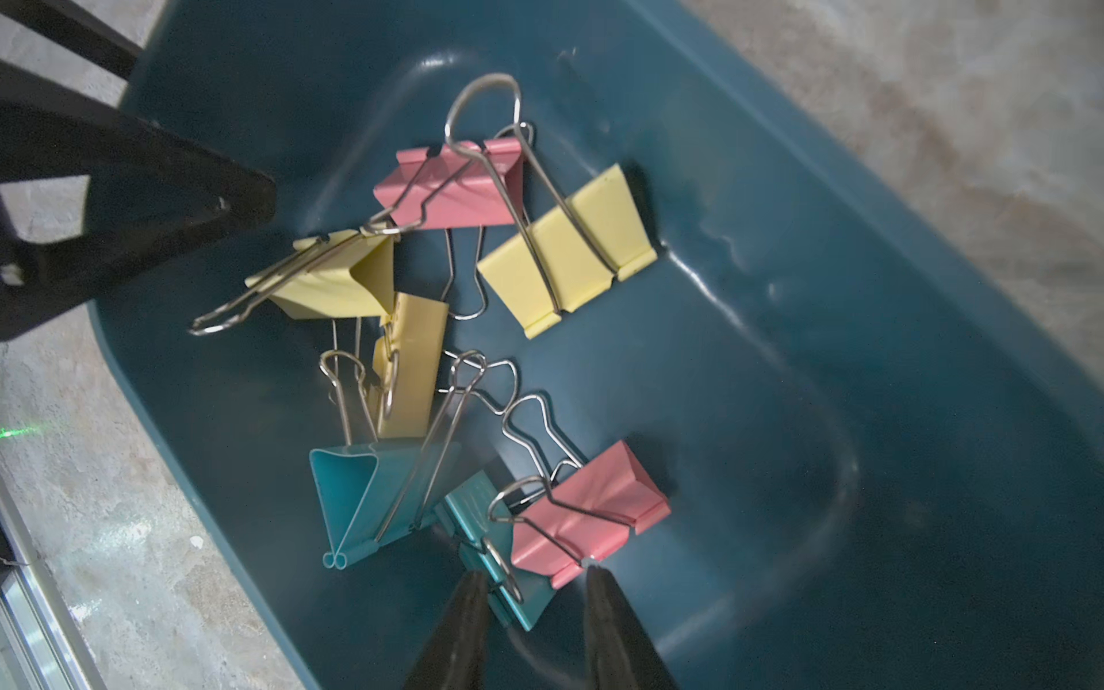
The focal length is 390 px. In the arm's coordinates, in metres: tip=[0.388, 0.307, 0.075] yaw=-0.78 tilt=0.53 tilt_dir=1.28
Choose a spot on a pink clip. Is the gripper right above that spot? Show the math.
Pink clip: pixel (588, 513)
Spot straight below the gripper: (564, 533)
Offset right in the image ≈ 0.009 m
Offset up in the image ≈ 0.007 m
Image right, in the arm's axes = (cos(yaw), sin(yaw)) = (cos(-0.78), sin(-0.78)) = (0.711, -0.703)
Image up, in the arm's axes = (-sin(yaw), cos(yaw)) = (0.703, 0.711)
Move = offset right × image right + offset up × image up = 0.009 × (0.711, -0.703) + 0.007 × (0.703, 0.711) = (0.011, -0.001) m
Goal = tip + move = (0.388, 0.307) + (0.011, -0.001) = (0.399, 0.306) m
Distance to move = √(0.011² + (-0.001)²) = 0.011 m
Lined up (within 0.02 m)? 0.011 < 0.02, so yes
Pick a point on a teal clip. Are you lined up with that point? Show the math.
Teal clip: pixel (519, 602)
Spot straight below the gripper: (564, 533)
Offset right in the image ≈ -0.016 m
Offset up in the image ≈ -0.026 m
Image right, in the arm's axes = (cos(yaw), sin(yaw)) = (cos(-0.78), sin(-0.78)) = (0.711, -0.703)
Image up, in the arm's axes = (-sin(yaw), cos(yaw)) = (0.703, 0.711)
Move = offset right × image right + offset up × image up = -0.016 × (0.711, -0.703) + (-0.026) × (0.703, 0.711) = (-0.030, -0.007) m
Goal = tip + move = (0.388, 0.307) + (-0.030, -0.007) = (0.358, 0.300) m
Distance to move = √((-0.030)² + (-0.007)²) = 0.031 m
Lined up (within 0.02 m)? 0.031 ≥ 0.02, so no
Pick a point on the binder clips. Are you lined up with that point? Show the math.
Binder clips: pixel (411, 358)
Spot straight below the gripper: (564, 533)
Offset right in the image ≈ -0.059 m
Offset up in the image ≈ 0.053 m
Image right, in the arm's axes = (cos(yaw), sin(yaw)) = (cos(-0.78), sin(-0.78)) = (0.711, -0.703)
Image up, in the arm's axes = (-sin(yaw), cos(yaw)) = (0.703, 0.711)
Move = offset right × image right + offset up × image up = -0.059 × (0.711, -0.703) + 0.053 × (0.703, 0.711) = (-0.005, 0.079) m
Goal = tip + move = (0.388, 0.307) + (-0.005, 0.079) = (0.383, 0.386) m
Distance to move = √((-0.005)² + 0.079²) = 0.079 m
Lined up (within 0.02 m)? 0.079 ≥ 0.02, so no
